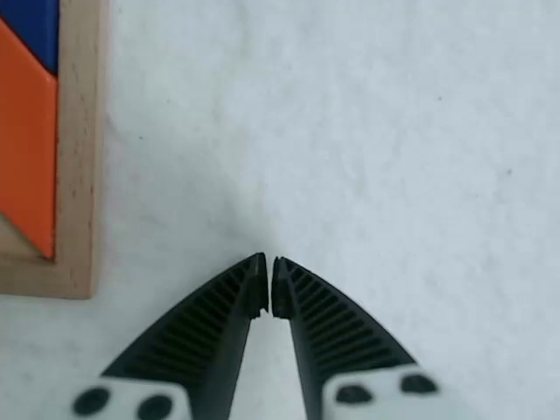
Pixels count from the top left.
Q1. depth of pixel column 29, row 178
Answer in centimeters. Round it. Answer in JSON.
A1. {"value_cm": 11}

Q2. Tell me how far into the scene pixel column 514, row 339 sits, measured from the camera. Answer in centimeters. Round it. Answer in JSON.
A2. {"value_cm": 14}

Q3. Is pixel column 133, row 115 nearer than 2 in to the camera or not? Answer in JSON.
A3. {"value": false}

